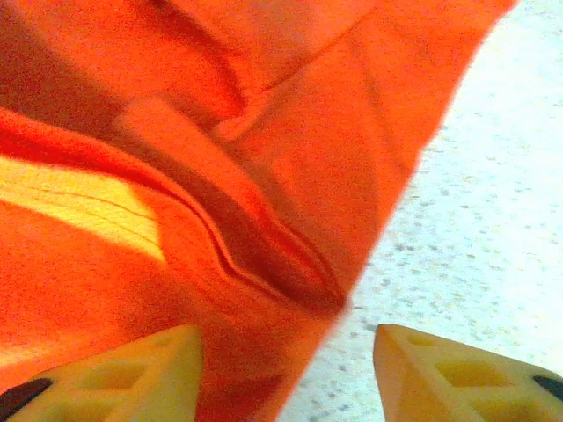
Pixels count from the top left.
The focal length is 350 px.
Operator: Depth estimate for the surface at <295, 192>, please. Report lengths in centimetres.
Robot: 13.5 centimetres.
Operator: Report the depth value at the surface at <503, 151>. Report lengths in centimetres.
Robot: 19.7 centimetres.
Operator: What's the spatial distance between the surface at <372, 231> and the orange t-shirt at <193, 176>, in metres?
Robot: 0.081 metres.
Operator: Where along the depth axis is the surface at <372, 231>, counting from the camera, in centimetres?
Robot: 15.2 centimetres.
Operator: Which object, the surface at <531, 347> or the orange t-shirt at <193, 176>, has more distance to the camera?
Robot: The surface at <531, 347>.
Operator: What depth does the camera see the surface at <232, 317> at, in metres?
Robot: 0.116 metres.
